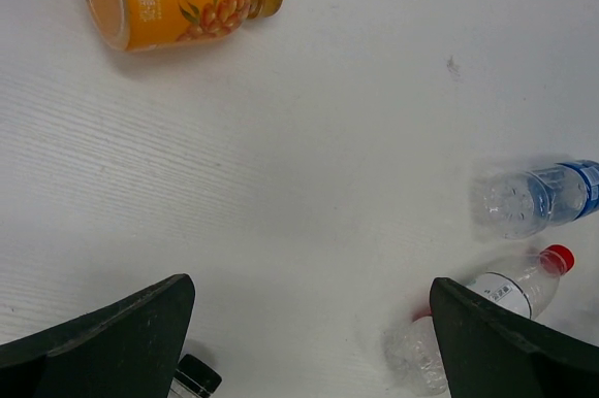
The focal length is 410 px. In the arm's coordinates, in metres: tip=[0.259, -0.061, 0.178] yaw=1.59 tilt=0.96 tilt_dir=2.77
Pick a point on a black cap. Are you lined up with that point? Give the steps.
Black cap: at (193, 373)
Going straight down, the gripper lands at: (211, 257)
Error right in the picture ≈ -0.017 m
Error up in the picture ≈ -0.077 m
Picture right, in the arm's axes = (cos(yaw), sin(yaw)) = (cos(1.59), sin(1.59)) = (-0.019, 1.000)
Picture up, in the arm's axes = (-sin(yaw), cos(yaw)) = (-1.000, -0.019)
Move = error right · picture right + error up · picture up = -0.017 · (-0.019, 1.000) + (-0.077) · (-1.000, -0.019) = (0.077, -0.016) m
New position = tip + move = (0.259, -0.061) + (0.077, -0.016) = (0.336, -0.077) m
Length of the move = √(0.077² + (-0.016)²) = 0.079 m
Lined up (within 0.02 m)? 0.079 ≥ 0.02, so no
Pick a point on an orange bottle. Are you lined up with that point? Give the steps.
Orange bottle: at (136, 15)
Going straight down, the gripper lands at: (211, 257)
Error right in the picture ≈ -0.053 m
Error up in the picture ≈ 0.132 m
Picture right, in the arm's axes = (cos(yaw), sin(yaw)) = (cos(1.59), sin(1.59)) = (-0.019, 1.000)
Picture up, in the arm's axes = (-sin(yaw), cos(yaw)) = (-1.000, -0.019)
Move = error right · picture right + error up · picture up = -0.053 · (-0.019, 1.000) + 0.132 · (-1.000, -0.019) = (-0.131, -0.056) m
New position = tip + move = (0.259, -0.061) + (-0.131, -0.056) = (0.128, -0.117) m
Length of the move = √((-0.131)² + (-0.056)²) = 0.142 m
Lined up (within 0.02 m)? 0.142 ≥ 0.02, so no
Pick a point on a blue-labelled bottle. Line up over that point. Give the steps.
Blue-labelled bottle: at (527, 201)
Going straight down, the gripper lands at: (211, 257)
Error right in the picture ≈ 0.292 m
Error up in the picture ≈ 0.047 m
Picture right, in the arm's axes = (cos(yaw), sin(yaw)) = (cos(1.59), sin(1.59)) = (-0.019, 1.000)
Picture up, in the arm's axes = (-sin(yaw), cos(yaw)) = (-1.000, -0.019)
Move = error right · picture right + error up · picture up = 0.292 · (-0.019, 1.000) + 0.047 · (-1.000, -0.019) = (-0.053, 0.291) m
New position = tip + move = (0.259, -0.061) + (-0.053, 0.291) = (0.206, 0.230) m
Length of the move = √((-0.053)² + 0.291²) = 0.296 m
Lined up before the move (within 0.02 m)? 0.296 ≥ 0.02, so no
